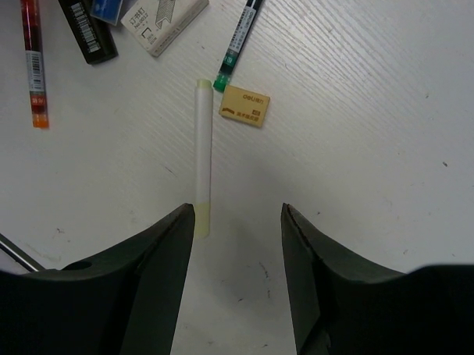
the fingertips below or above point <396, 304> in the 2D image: above
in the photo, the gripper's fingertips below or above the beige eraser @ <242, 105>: below
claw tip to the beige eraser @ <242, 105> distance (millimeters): 96
